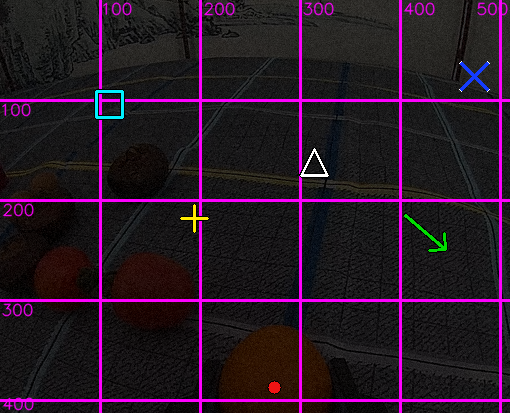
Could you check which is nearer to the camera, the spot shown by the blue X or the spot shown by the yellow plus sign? the spot shown by the yellow plus sign
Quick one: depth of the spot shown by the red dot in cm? around 8.5 centimeters
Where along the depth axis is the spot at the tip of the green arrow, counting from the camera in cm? around 16.4 centimeters
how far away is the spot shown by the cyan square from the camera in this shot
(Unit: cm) around 38.3 centimeters
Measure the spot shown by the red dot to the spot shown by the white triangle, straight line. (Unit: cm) around 17.2 centimeters
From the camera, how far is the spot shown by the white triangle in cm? around 23.3 centimeters
